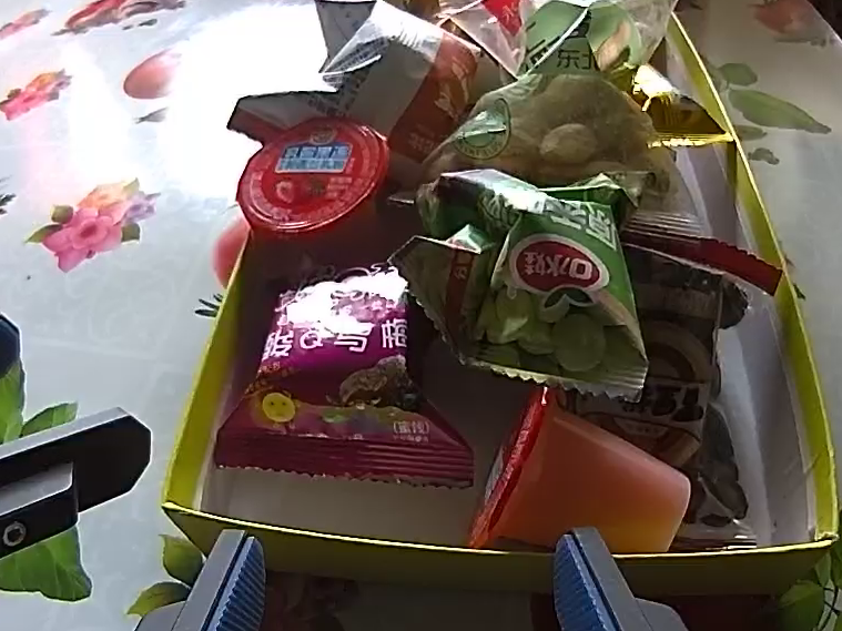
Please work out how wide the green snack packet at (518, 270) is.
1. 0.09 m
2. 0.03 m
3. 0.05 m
3
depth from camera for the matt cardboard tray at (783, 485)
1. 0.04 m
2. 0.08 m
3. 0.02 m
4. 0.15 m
4
